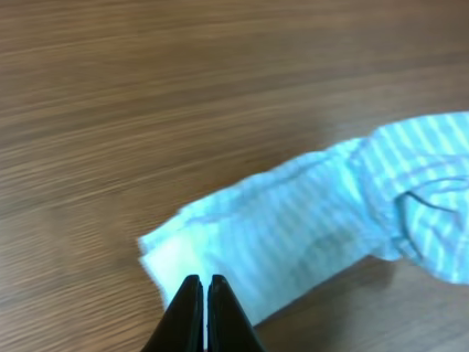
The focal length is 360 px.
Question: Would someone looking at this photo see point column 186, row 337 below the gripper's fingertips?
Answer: Yes.

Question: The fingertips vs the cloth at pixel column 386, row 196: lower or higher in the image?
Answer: The fingertips are lower in the image.

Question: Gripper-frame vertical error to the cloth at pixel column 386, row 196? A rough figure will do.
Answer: The up/down move of the end effector in its own frame that lines it up with the cloth at pixel column 386, row 196 is 5cm down.

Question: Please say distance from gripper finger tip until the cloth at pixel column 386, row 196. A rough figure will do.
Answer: The separation between the fingertips and the cloth measures 18cm.

